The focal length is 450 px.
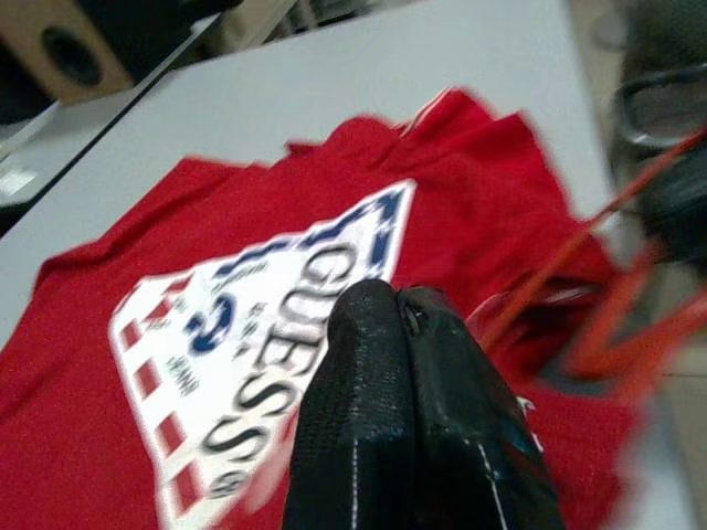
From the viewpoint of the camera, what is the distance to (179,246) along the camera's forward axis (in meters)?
0.38

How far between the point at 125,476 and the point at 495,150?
1.082ft

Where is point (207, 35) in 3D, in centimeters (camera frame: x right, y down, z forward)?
(-34.9, -54.6, 106.0)

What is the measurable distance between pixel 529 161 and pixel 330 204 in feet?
0.50

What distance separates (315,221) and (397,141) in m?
0.10

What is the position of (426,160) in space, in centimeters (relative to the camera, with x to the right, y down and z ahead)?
(5.3, -7.8, 33.0)

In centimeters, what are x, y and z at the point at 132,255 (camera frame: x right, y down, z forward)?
(-20.5, -1.0, 41.4)

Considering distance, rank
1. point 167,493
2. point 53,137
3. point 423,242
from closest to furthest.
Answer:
point 167,493, point 423,242, point 53,137

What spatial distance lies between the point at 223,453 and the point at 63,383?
15.8cm

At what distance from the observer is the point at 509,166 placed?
341mm

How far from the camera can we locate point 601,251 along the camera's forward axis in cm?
23.2

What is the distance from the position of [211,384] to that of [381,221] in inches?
5.67

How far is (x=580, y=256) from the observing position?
0.759 feet

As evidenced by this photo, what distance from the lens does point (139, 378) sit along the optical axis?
27.6 cm

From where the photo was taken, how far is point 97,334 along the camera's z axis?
33.8 cm

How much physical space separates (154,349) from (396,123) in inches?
12.04

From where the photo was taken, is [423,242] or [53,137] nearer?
[423,242]

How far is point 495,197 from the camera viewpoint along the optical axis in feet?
0.94

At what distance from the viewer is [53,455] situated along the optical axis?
266mm

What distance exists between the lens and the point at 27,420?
29.9 cm

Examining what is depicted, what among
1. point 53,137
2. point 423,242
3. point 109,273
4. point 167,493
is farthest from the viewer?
point 53,137

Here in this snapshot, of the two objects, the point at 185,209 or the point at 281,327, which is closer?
the point at 281,327

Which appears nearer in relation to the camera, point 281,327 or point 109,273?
point 281,327
